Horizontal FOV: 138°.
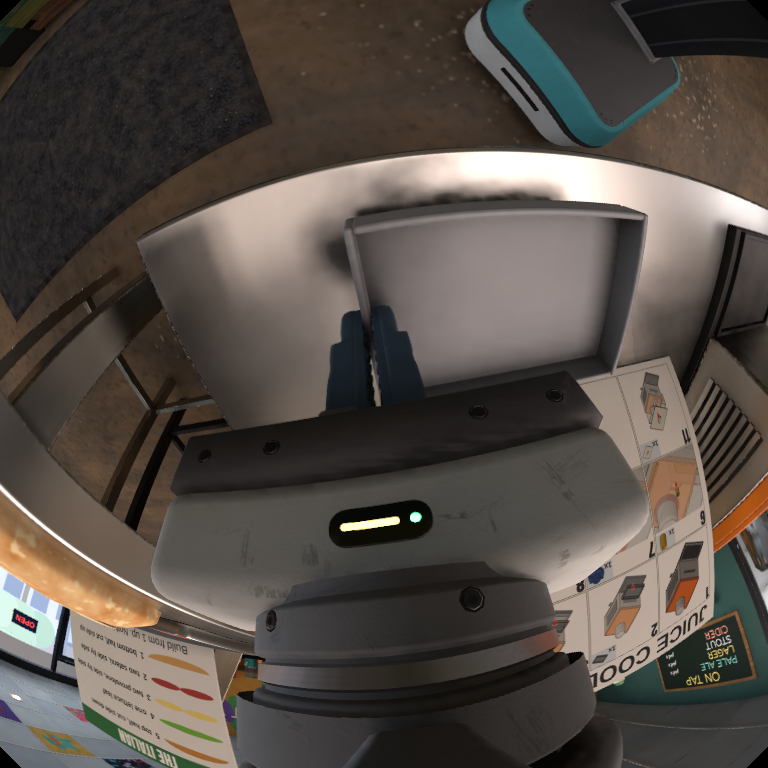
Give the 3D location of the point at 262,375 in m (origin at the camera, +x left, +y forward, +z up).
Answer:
(0.091, 0.226, 0.006)

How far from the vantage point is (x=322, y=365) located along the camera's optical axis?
8.87 inches

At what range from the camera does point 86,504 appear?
102mm

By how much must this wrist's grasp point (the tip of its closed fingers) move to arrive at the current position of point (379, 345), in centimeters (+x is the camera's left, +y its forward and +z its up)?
(-0.6, -3.5, -1.5)

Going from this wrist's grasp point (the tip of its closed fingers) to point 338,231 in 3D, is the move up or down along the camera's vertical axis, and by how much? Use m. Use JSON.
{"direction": "up", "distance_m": 0.058}

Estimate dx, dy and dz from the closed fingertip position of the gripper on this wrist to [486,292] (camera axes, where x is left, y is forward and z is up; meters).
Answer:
(-0.063, 0.000, 0.019)

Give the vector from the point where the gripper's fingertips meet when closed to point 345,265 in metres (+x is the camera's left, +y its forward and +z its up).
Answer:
(0.016, 0.020, 0.041)

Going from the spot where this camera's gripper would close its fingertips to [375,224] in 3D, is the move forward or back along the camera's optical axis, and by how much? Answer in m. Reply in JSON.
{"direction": "back", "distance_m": 0.046}

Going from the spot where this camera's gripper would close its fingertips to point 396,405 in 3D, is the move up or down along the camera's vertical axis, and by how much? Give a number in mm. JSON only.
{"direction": "down", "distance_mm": 35}

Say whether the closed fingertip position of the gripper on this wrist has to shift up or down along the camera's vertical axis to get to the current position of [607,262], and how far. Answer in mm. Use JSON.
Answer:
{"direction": "up", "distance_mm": 44}

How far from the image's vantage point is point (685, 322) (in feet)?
0.732

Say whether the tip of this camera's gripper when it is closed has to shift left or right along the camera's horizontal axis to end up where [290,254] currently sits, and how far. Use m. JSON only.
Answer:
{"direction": "left", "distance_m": 0.048}

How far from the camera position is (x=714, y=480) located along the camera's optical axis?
21.7cm

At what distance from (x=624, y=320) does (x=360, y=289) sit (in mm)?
159

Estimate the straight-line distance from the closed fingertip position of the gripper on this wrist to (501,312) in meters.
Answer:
0.075

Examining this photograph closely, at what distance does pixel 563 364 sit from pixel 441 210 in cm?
13.5

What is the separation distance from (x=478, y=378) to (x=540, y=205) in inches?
4.34

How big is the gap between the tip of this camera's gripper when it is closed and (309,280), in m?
0.056

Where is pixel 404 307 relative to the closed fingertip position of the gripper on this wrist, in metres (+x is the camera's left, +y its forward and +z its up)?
(-0.018, 0.002, 0.010)

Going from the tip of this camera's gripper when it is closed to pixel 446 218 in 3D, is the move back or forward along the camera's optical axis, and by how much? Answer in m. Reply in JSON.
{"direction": "back", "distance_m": 0.046}
